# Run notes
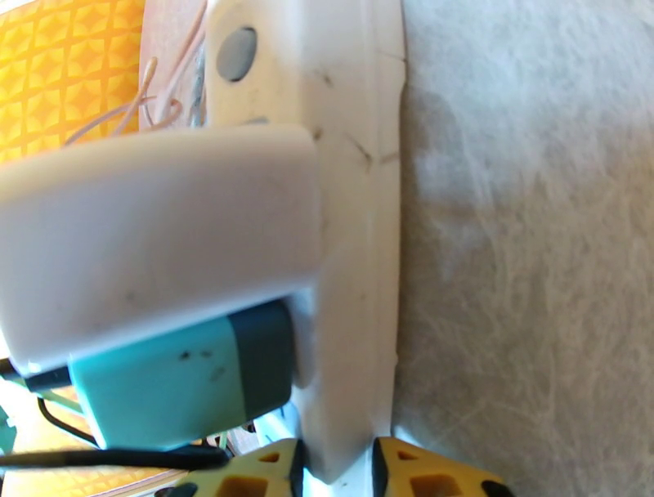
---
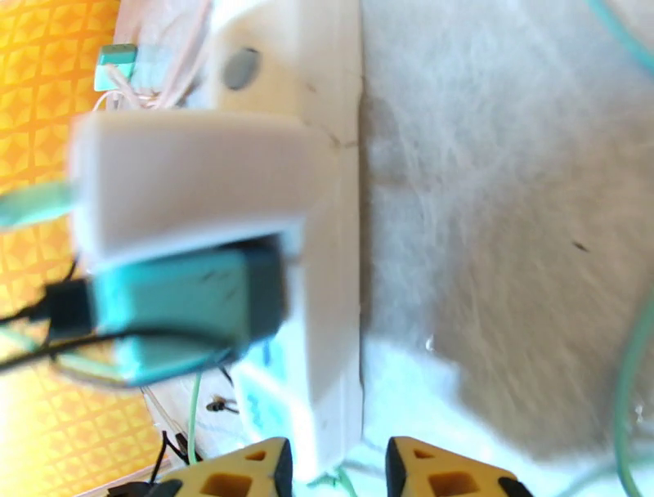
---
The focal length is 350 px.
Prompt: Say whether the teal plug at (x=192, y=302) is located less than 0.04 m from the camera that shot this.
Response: no

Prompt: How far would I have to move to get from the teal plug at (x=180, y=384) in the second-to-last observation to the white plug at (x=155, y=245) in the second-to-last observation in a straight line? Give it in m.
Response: approx 0.029 m

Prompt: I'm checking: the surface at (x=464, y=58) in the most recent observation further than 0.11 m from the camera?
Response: no

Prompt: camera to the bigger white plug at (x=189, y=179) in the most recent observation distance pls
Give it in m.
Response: 0.057 m.

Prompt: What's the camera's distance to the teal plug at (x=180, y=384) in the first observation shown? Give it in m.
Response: 0.057 m or so.

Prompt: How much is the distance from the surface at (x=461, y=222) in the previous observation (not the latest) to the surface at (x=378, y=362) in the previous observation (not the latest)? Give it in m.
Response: Roughly 0.038 m.

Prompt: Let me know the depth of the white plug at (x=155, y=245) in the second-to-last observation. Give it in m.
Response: Maybe 0.044 m.

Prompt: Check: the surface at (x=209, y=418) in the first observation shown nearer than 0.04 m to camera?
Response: no

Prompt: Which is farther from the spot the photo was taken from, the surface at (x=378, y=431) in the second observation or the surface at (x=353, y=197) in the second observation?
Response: The surface at (x=378, y=431) in the second observation, it's more distant.

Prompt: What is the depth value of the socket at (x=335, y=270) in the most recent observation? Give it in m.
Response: Looks like 0.095 m.

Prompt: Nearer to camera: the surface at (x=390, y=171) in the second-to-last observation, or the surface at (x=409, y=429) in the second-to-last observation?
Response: The surface at (x=390, y=171) in the second-to-last observation.

